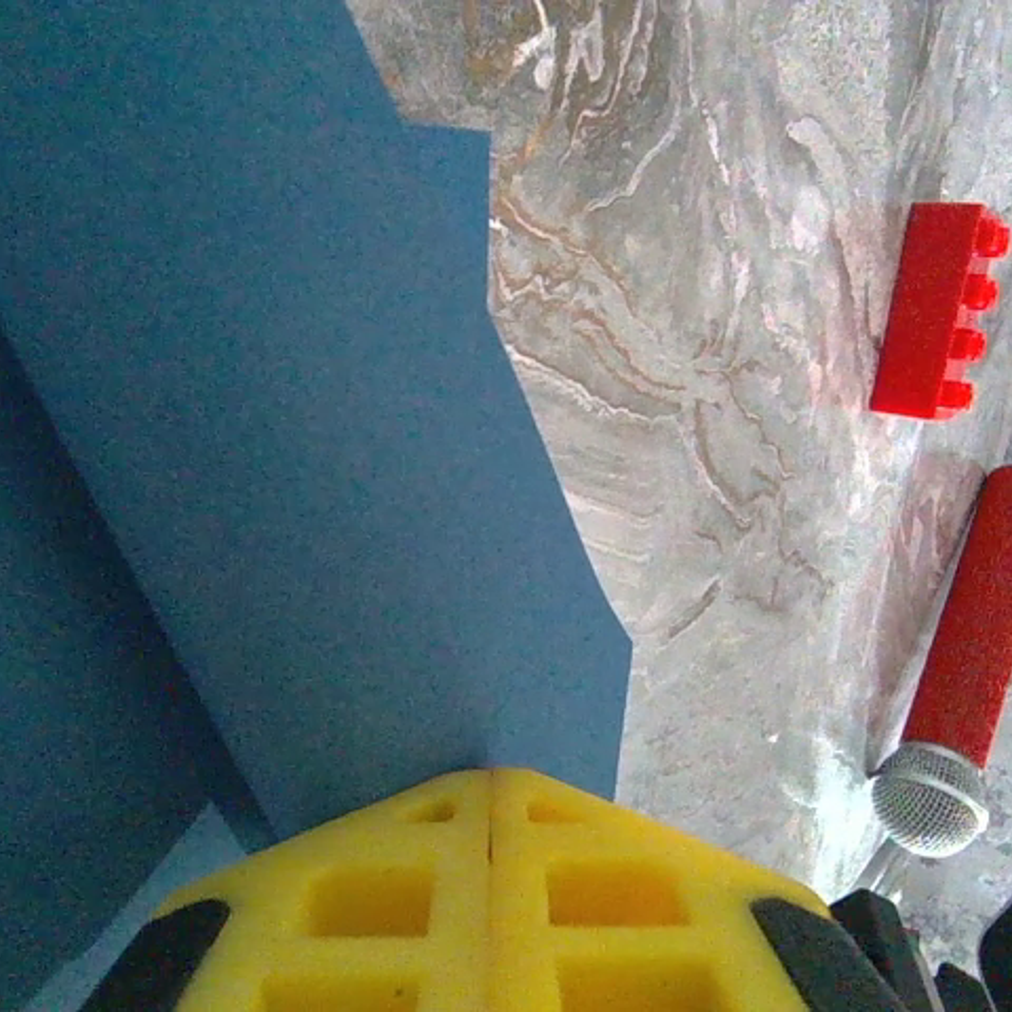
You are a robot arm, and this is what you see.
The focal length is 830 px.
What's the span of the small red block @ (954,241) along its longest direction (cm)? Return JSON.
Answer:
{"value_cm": 6.3}
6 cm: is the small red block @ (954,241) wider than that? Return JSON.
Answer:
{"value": false}
